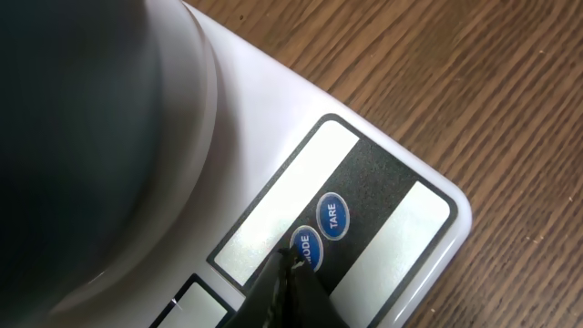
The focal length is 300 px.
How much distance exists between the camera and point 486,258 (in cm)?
10.3

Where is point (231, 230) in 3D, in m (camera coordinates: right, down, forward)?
(-0.021, 0.022, 0.102)

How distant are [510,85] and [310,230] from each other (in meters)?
0.099

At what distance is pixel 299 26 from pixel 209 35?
46 millimetres

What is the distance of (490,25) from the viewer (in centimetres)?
12.5

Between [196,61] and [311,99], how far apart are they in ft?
0.145

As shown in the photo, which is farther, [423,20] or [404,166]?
[423,20]

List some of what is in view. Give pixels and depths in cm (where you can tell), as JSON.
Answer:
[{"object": "pale display window", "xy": [287, 202]}, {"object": "TARE button", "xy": [332, 216], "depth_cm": 10.0}, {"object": "MODE button", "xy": [309, 244], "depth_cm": 9.9}]

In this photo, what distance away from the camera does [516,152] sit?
0.361ft

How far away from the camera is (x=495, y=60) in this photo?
0.121 metres

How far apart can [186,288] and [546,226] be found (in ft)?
0.413

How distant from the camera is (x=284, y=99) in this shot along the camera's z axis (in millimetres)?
110

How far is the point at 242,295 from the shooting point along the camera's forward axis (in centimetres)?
9.7

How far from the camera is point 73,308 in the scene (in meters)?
0.098

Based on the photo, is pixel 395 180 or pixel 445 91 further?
pixel 445 91

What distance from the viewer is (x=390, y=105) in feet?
0.408

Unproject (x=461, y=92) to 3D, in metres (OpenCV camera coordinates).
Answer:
(0.069, -0.029, 0.120)

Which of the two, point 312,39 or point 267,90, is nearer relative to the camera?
point 267,90
